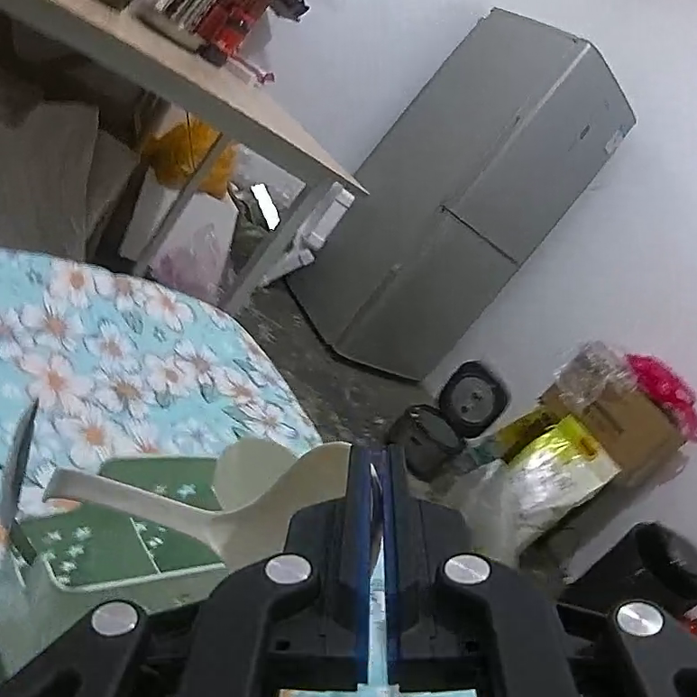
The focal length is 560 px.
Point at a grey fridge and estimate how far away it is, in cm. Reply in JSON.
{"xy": [464, 221], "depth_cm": 211.8}
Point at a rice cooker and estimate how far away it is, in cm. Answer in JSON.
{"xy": [464, 393], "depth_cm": 202.5}
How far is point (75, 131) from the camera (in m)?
1.142
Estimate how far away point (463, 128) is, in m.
2.118
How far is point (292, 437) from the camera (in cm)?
59.4
